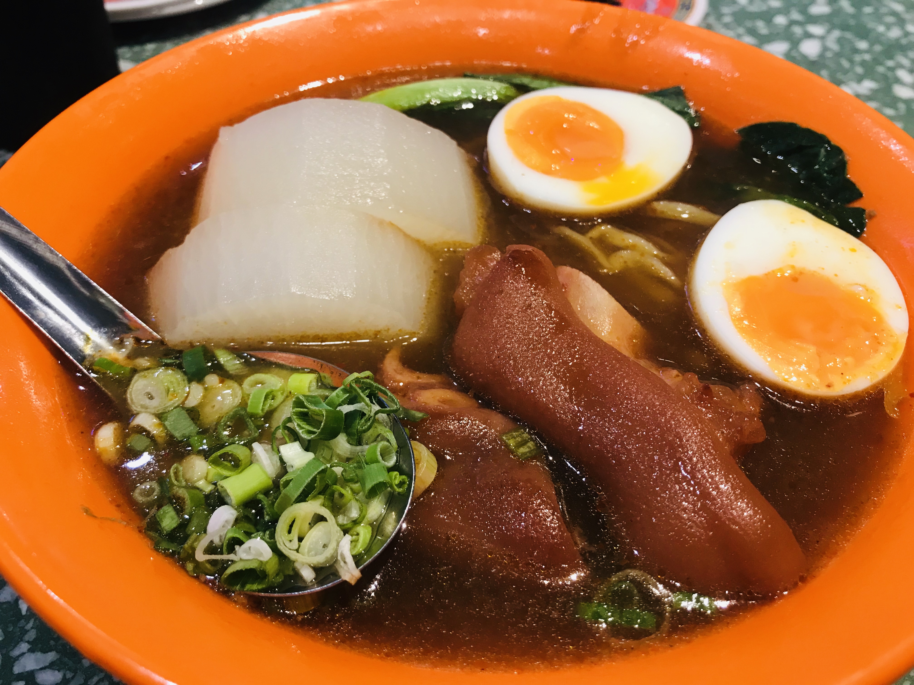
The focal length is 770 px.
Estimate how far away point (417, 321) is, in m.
0.17
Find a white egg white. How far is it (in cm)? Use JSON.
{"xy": [639, 148], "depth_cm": 20.3}
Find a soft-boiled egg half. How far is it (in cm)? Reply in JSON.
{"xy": [799, 300], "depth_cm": 16.7}
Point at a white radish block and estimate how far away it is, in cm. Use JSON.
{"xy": [291, 276], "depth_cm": 15.8}
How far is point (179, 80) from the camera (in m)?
0.20
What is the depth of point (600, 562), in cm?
13.7
